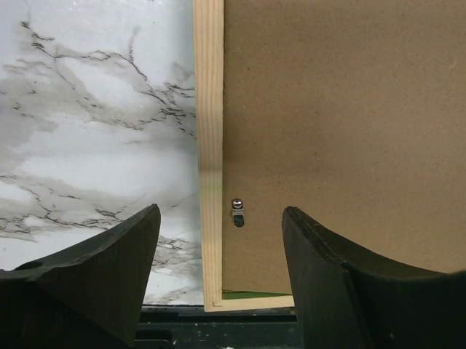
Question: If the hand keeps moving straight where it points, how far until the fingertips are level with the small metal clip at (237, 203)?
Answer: Roughly 35 mm ahead of the tips.

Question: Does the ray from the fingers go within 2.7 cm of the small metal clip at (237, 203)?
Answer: No.

